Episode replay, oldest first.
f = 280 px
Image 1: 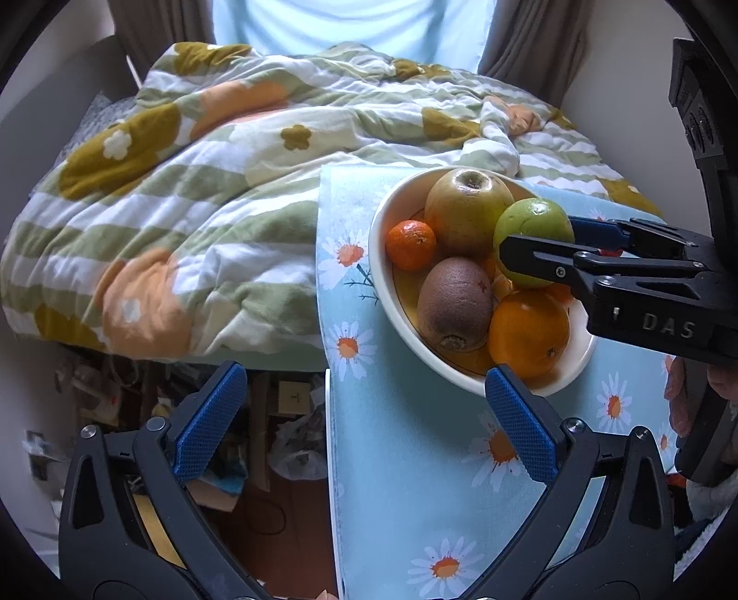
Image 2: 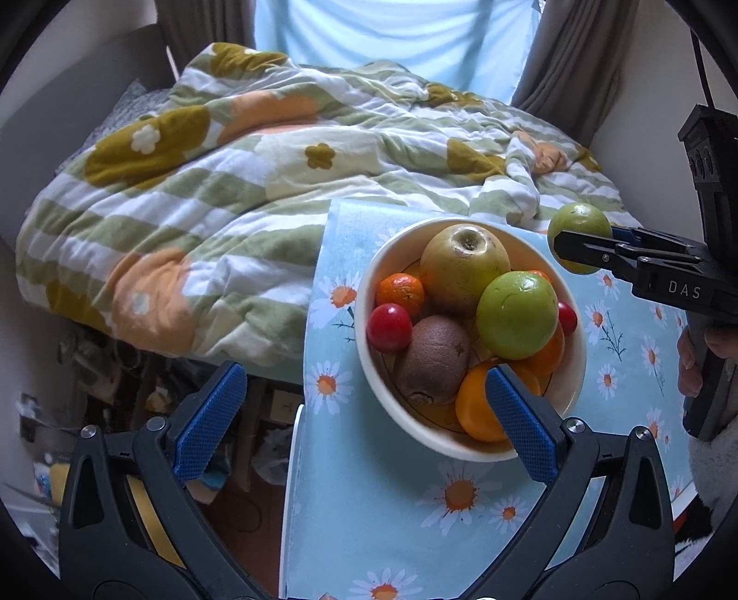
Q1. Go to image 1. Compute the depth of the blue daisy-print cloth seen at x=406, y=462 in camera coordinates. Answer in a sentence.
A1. The camera is separated from the blue daisy-print cloth seen at x=406, y=462 by 149 millimeters.

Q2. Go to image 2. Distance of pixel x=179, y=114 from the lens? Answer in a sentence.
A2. By my estimate, pixel x=179, y=114 is 473 millimeters from the camera.

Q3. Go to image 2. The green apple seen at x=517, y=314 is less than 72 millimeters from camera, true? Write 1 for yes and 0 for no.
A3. 0

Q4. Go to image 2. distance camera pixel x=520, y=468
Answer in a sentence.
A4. Pixel x=520, y=468 sits 166 millimeters from the camera.

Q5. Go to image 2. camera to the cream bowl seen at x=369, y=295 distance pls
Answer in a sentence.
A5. The cream bowl seen at x=369, y=295 sits 197 millimeters from the camera.

